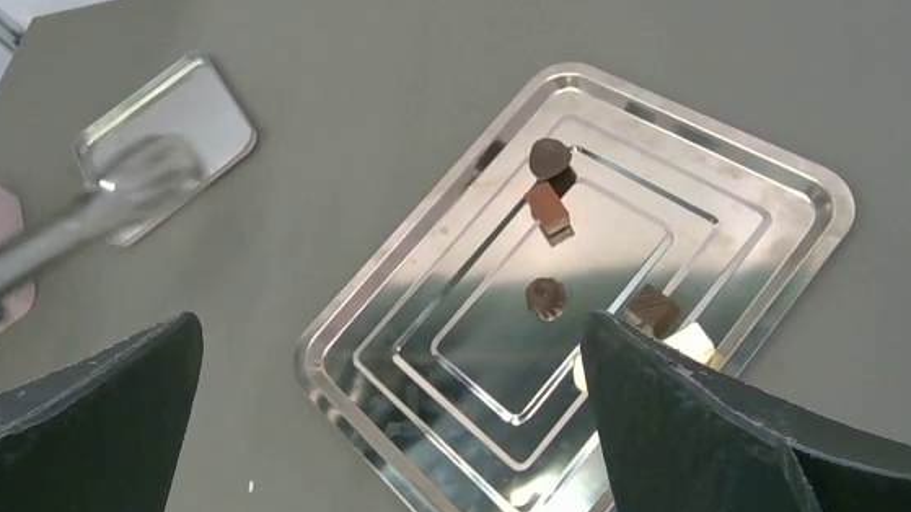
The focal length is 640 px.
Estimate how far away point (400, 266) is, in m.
0.512
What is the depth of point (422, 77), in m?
0.599
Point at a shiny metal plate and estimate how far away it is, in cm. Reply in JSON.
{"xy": [429, 362], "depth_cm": 46.6}
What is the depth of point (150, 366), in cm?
11.8
